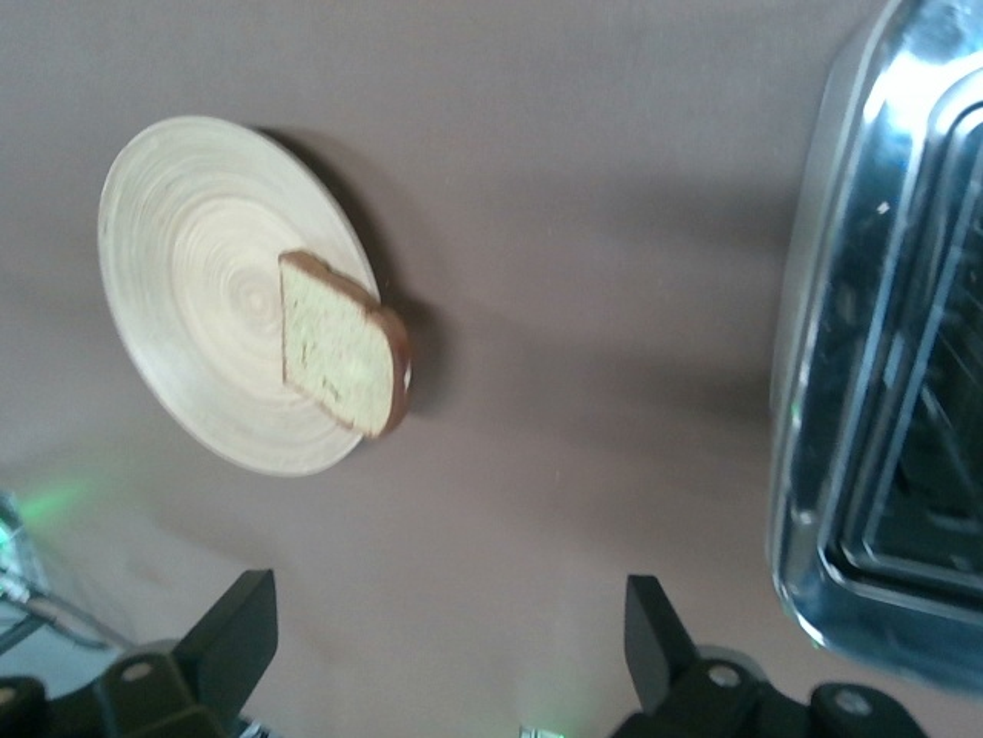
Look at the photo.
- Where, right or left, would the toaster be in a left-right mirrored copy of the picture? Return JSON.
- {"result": "left"}
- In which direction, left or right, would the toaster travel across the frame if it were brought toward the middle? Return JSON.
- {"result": "left"}
